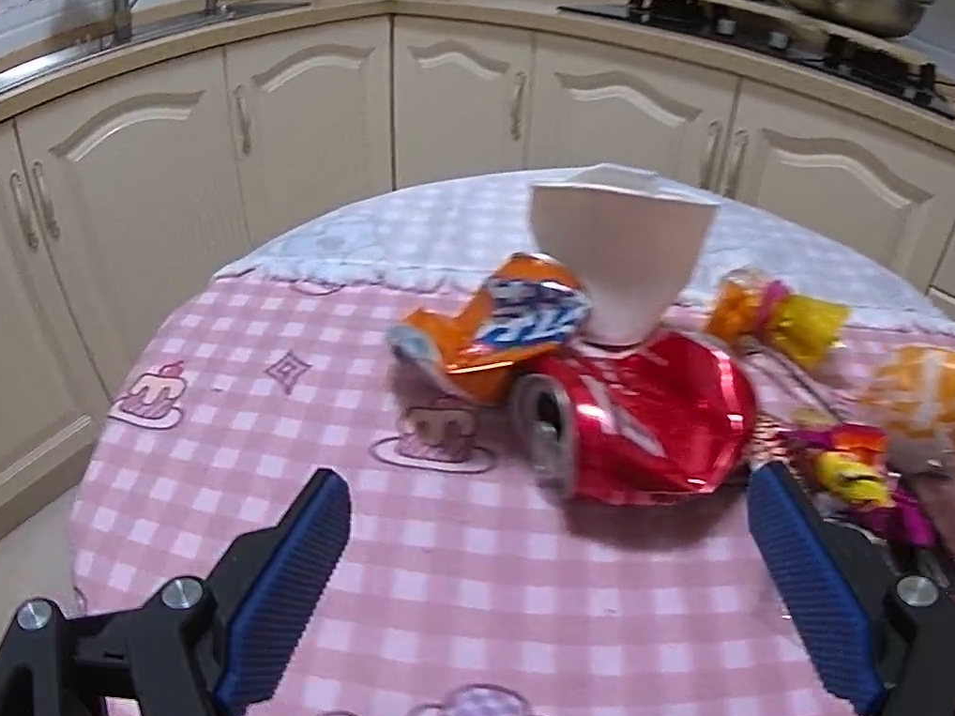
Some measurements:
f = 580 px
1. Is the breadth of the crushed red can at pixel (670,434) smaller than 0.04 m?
No.
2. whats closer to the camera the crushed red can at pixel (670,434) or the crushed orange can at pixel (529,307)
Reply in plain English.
The crushed red can, I think.
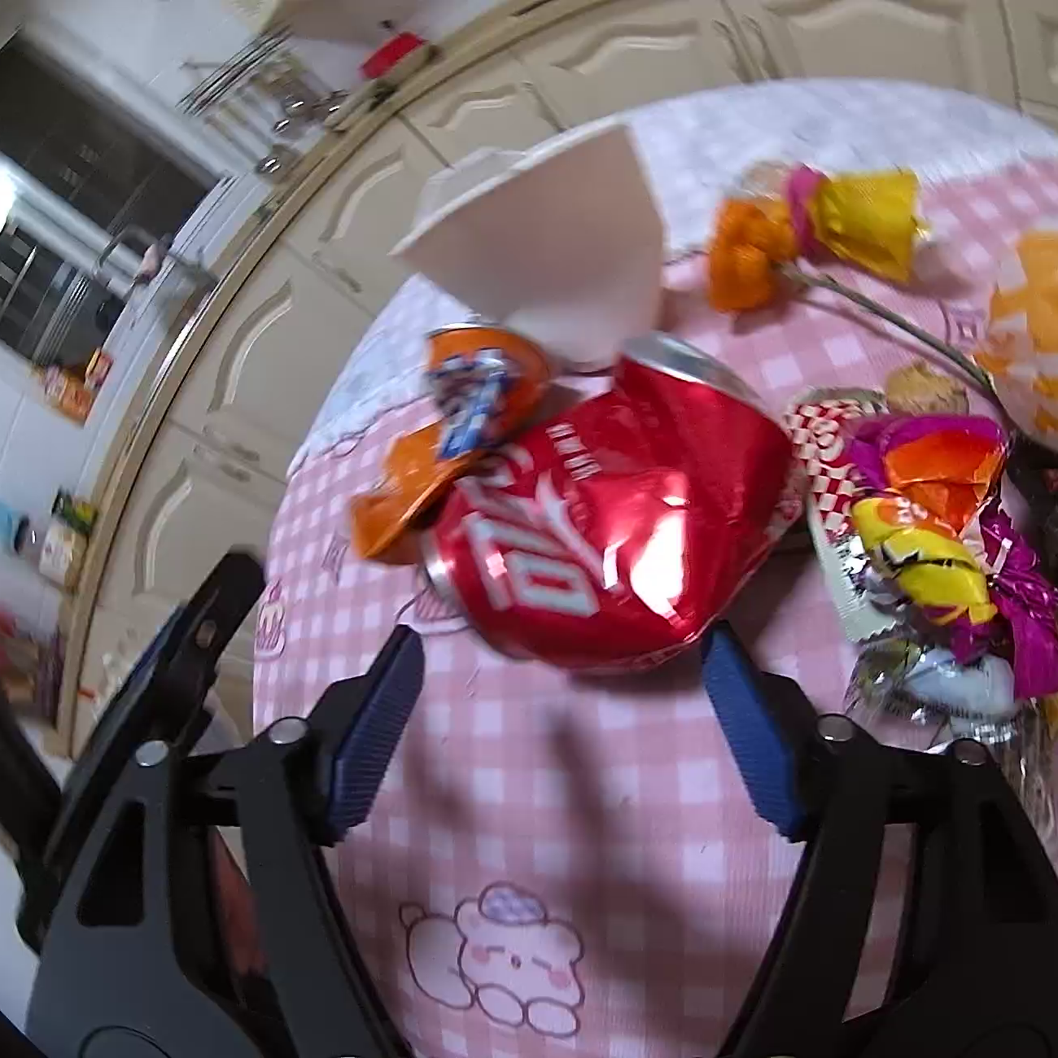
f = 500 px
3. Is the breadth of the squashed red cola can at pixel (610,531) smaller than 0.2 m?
Yes.
